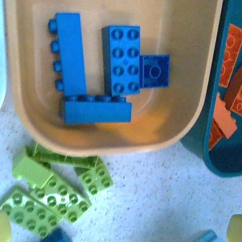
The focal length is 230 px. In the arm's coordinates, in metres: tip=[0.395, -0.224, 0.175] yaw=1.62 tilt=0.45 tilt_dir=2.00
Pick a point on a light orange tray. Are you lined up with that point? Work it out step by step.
Light orange tray: pixel (185, 35)
Spot straight below the gripper: (67, 151)
Gap right in the image ≈ 0.127 m
Gap up in the image ≈ 0.090 m
Image right, in the arm's axes = (cos(yaw), sin(yaw)) = (cos(1.62), sin(1.62)) = (-0.049, 0.999)
Image up, in the arm's axes = (-sin(yaw), cos(yaw)) = (-0.999, -0.049)
Move = gap right × image right + gap up × image up = 0.127 × (-0.049, 0.999) + 0.090 × (-0.999, -0.049) = (-0.096, 0.122) m
New position = tip + move = (0.395, -0.224) + (-0.096, 0.122) = (0.299, -0.102) m
Length of the move = √((-0.096)² + 0.122²) = 0.155 m
Lined up (within 0.02 m)? 0.155 ≥ 0.02, so no
